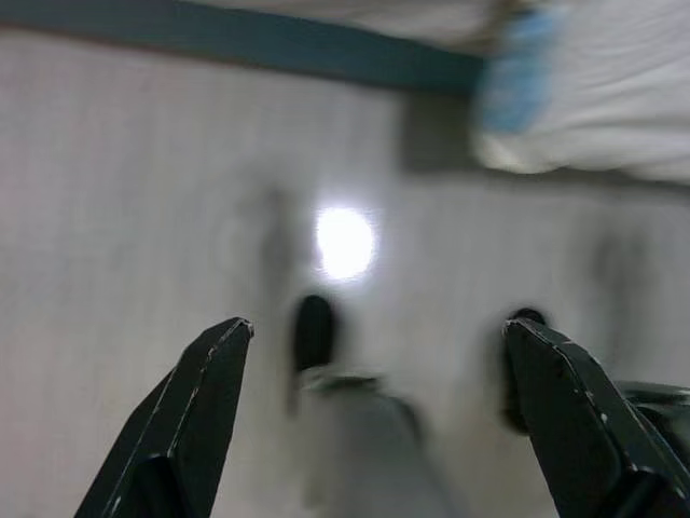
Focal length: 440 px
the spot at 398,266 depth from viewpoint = 65.9 cm.
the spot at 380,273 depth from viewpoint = 65.8 cm.
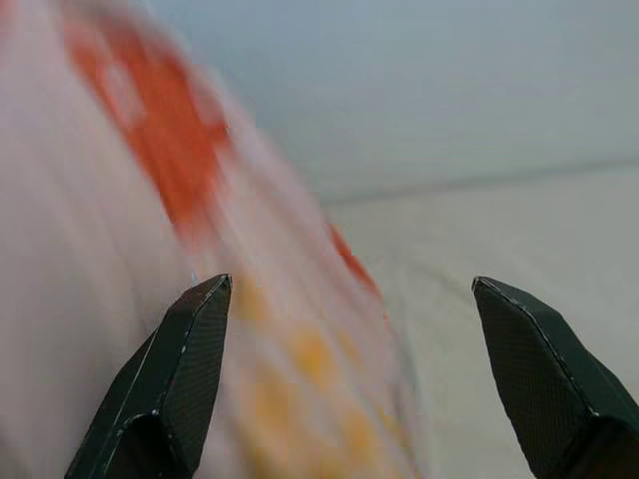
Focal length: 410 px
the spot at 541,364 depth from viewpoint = 7.9 cm.
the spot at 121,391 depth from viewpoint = 7.0 cm.
